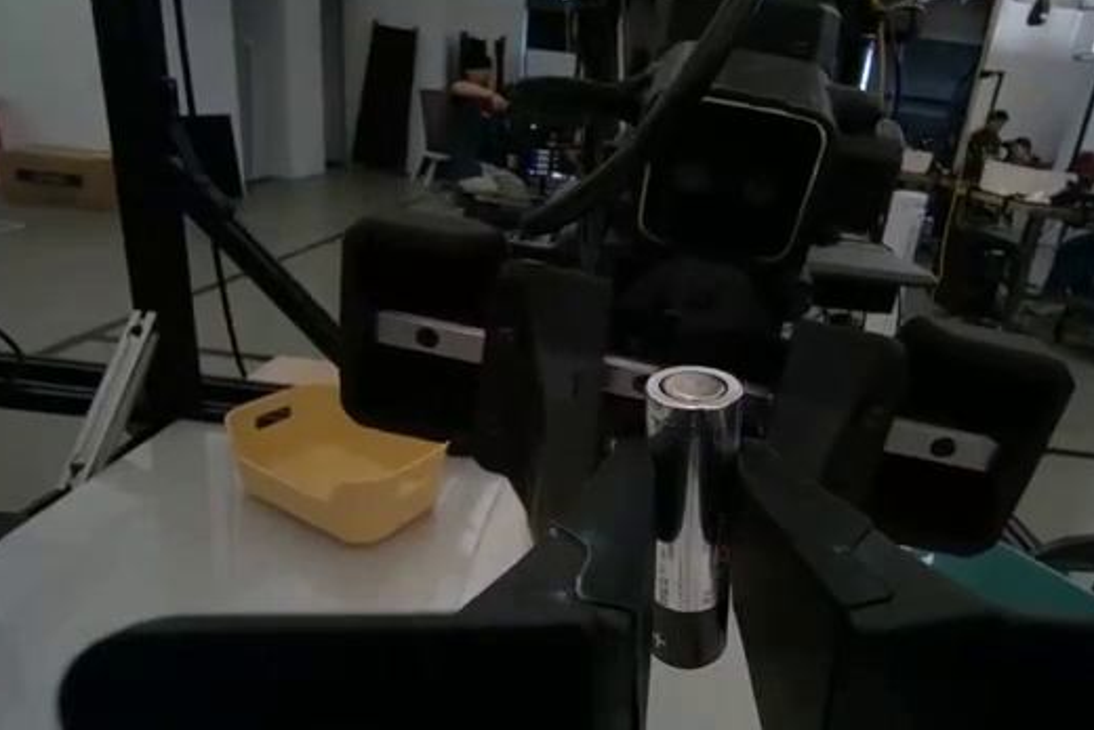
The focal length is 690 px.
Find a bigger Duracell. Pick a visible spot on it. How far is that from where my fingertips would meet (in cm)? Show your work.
Where the fingertips would meet: pixel (686, 472), depth ≈ 10.9 cm
Bigger Duracell: pixel (691, 392), depth ≈ 10.1 cm
Forward = object depth - fingertip depth = 10.1 - 10.9 = -0.8 cm
Right of the fingertips ≈ 0.0 cm
Down from the fingertips ≈ -1.3 cm
Distance = √(forward² + right² + down²) = √((-0.8)² + 0.0² + (-1.3)²) = 1.5 cm
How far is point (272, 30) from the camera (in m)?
5.462
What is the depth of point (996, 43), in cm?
506.7
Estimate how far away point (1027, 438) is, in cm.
16.7
